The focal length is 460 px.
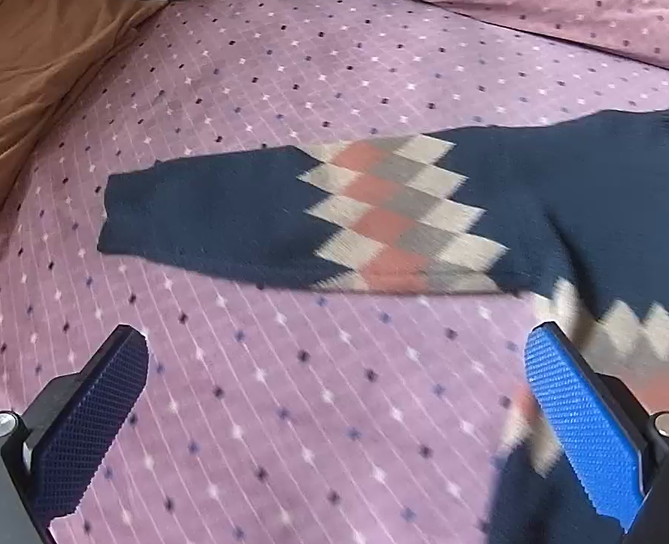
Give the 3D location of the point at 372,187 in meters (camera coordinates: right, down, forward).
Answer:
(0.036, -0.078, 0.424)

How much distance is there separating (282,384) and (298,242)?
0.404ft

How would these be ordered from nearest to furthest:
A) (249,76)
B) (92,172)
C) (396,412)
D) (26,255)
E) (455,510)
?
(455,510) → (396,412) → (26,255) → (92,172) → (249,76)

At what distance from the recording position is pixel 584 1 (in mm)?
481

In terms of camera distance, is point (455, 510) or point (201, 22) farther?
point (201, 22)

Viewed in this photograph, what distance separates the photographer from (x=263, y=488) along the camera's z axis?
0.304 m

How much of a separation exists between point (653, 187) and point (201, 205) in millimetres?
464

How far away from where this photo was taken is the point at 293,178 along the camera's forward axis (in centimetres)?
43.1

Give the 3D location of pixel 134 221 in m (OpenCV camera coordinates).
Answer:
(-0.194, -0.044, 0.416)

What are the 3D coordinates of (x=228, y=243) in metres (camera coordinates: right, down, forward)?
(-0.092, -0.024, 0.399)

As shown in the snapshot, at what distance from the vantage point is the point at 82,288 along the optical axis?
0.385 meters

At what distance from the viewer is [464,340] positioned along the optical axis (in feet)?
1.181

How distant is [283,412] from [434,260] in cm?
17.1

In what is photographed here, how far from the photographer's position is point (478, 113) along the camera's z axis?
1.558 ft

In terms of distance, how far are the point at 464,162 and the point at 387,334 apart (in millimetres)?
190

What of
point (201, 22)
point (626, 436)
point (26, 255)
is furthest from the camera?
point (201, 22)

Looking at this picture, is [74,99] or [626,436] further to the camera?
[74,99]

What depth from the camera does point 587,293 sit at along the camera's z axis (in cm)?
35.6

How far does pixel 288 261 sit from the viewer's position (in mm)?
388

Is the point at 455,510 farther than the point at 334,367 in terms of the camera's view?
No

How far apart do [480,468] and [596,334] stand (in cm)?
14.2

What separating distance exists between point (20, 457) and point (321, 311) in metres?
0.312

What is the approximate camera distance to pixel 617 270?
1.192ft
